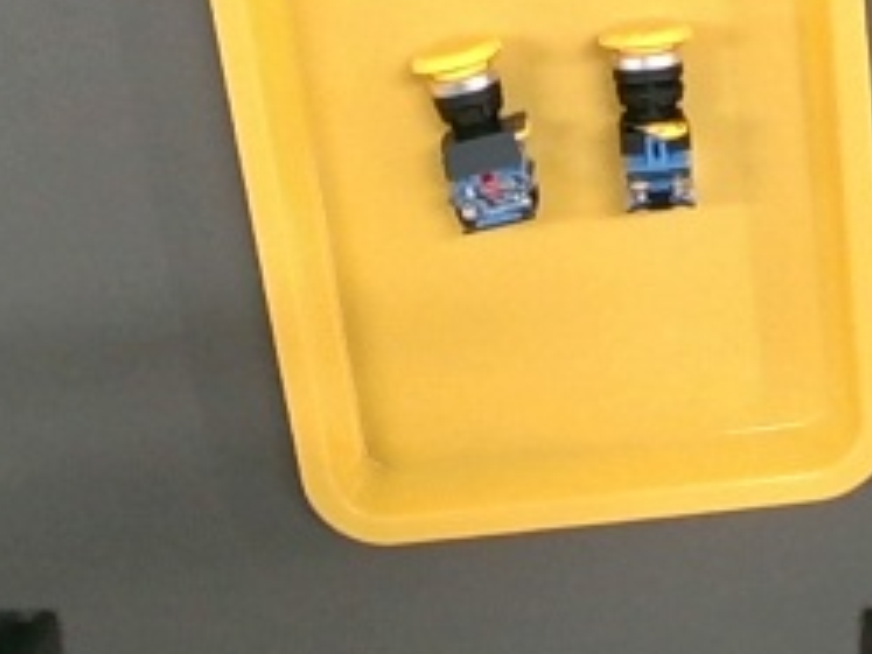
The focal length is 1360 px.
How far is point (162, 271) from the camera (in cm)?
62.2
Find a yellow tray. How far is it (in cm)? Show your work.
Position in the image: (590, 365)
Edge pixels: (247, 173), (870, 102)
Size in the image = √((870 - 247)² + (173 - 102)²) = 627 px
Real size ≈ 26.4 cm
Depth = focal length · real size / size in the image = 1360 · 26.4 / 627 = 57.3 cm
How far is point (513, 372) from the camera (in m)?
0.624
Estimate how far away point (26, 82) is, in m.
0.603
